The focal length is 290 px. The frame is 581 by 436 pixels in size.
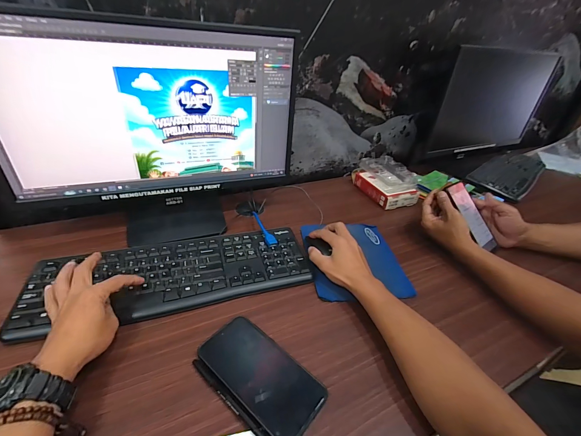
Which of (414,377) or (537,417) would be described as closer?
(414,377)

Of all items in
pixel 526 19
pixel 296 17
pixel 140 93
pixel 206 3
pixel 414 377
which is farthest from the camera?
pixel 526 19

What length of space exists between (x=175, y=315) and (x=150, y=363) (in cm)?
7.0

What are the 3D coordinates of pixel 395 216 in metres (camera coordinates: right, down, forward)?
(0.262, -0.005, 0.715)

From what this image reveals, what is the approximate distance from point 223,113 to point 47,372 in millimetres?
439

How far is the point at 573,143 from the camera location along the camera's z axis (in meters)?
1.182

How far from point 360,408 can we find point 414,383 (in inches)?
2.81

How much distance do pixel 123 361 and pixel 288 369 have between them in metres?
0.211

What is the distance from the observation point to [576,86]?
1206 mm

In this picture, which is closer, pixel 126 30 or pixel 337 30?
pixel 126 30

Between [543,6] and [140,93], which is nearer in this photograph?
[140,93]

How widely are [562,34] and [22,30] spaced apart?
153.0cm

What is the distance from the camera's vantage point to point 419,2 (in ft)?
2.343

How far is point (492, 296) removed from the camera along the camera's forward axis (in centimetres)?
50.7

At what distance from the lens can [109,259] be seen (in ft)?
1.579

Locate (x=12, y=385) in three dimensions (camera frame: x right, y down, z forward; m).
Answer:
(-0.258, 0.155, 0.266)

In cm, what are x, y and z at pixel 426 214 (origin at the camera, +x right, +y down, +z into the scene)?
(28.2, -0.8, 59.5)

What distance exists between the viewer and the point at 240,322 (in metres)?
0.414

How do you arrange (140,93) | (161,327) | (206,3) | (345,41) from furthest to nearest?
(345,41), (206,3), (140,93), (161,327)

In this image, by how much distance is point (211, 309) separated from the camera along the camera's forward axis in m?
0.433

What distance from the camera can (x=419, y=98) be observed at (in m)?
0.895

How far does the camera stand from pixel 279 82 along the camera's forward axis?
1.774 ft

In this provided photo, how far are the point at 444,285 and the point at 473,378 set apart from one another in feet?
0.750
